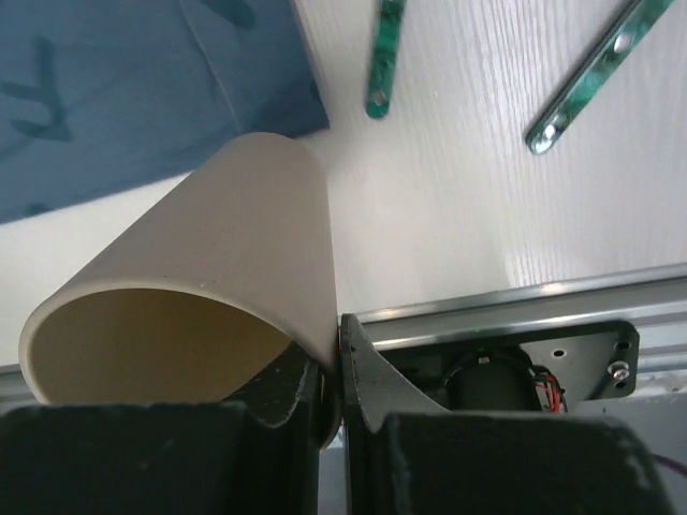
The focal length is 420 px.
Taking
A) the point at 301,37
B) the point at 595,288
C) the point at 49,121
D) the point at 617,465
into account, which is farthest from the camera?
the point at 595,288

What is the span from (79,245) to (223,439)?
31.8cm

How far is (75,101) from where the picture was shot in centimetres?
23.1

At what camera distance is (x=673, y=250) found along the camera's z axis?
0.805 ft

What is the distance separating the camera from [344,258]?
276mm

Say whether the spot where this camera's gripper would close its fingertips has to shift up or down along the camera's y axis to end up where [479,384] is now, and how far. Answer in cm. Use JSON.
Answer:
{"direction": "down", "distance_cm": 6.1}

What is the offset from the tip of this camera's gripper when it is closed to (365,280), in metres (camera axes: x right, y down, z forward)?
(0.019, -0.007, 0.136)

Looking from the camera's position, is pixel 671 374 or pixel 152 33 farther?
pixel 671 374

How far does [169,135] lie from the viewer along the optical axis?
23.7cm

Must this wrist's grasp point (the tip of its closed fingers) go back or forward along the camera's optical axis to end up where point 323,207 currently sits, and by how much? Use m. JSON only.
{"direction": "forward", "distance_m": 0.035}

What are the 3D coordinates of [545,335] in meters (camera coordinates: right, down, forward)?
(0.140, 0.051, 0.289)

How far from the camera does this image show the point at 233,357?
16.5 centimetres

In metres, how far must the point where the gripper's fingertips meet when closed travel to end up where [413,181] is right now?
0.12

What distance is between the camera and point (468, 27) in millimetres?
192

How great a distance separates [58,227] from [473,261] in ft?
0.92

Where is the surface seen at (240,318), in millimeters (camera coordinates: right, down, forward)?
(-43, 24, 176)

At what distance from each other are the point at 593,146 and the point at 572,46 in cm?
5.2

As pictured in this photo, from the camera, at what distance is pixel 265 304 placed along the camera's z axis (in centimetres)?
9.7

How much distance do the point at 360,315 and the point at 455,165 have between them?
129 mm

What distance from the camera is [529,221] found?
245 mm

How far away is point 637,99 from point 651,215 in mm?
70

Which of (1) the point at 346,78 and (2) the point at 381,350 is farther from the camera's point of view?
(2) the point at 381,350

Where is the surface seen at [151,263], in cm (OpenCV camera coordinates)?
(-4.4, 0.1, 9.7)

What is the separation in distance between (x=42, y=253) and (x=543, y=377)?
379mm

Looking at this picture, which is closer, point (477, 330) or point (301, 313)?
point (301, 313)

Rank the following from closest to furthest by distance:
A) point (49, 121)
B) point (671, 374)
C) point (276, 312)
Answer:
1. point (276, 312)
2. point (49, 121)
3. point (671, 374)

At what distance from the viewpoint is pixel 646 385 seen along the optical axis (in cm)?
30.4
